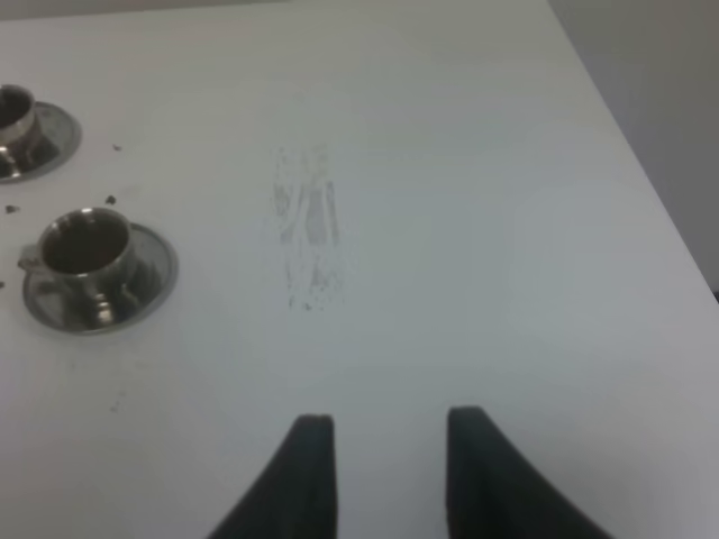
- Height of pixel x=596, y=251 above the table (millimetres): 0
